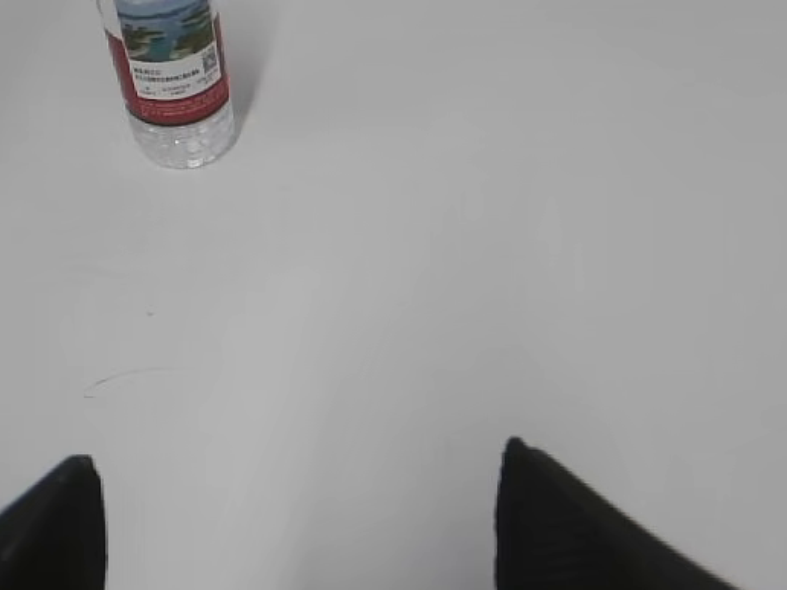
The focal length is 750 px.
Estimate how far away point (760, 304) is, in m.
0.38
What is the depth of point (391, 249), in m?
0.41
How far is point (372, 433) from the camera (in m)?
0.34
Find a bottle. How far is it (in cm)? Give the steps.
Position in the image: (167, 41)
Edges: (121, 88), (227, 71)
Apparent size = √((227 - 121)² + (88 - 71)²) = 107 px
Real size ≈ 5.9 cm
Distance = focal length × real size / apparent size = 750 × 5.9 / 107 = 41.4 cm
